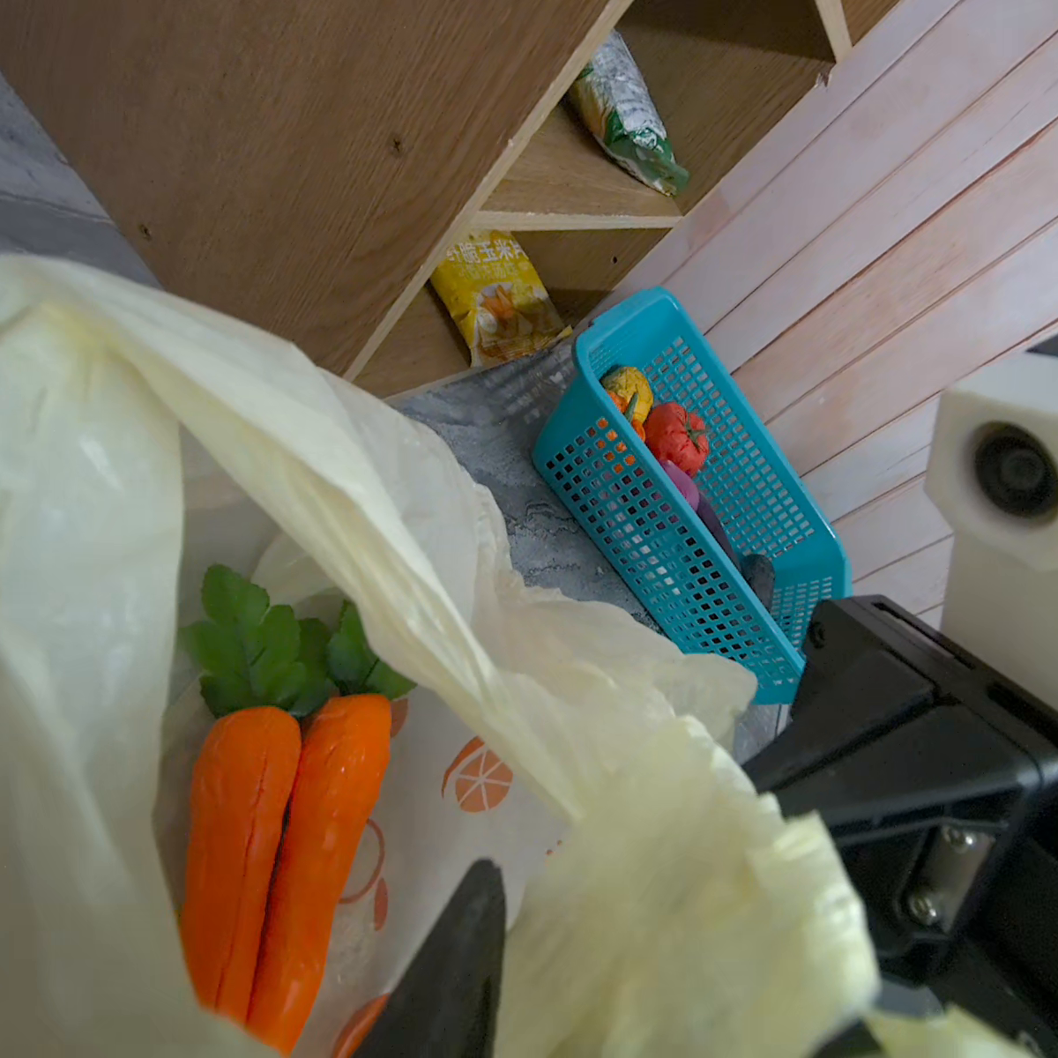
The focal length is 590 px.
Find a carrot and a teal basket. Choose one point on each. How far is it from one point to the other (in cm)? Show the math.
Carrot: at (344, 755), depth: about 21.7 cm
Teal basket: at (597, 465), depth: about 45.5 cm
Difference across the image: about 15.5 cm
Depth difference = 45.5 - 21.7 = 23.8 cm
Distance = sqrt(difference across the image^2 + depth difference^2) = sqrt(15.5^2 + 23.8^2) = 28.4 cm
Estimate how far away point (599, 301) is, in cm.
55.2
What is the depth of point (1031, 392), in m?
0.11
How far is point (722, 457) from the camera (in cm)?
65.1
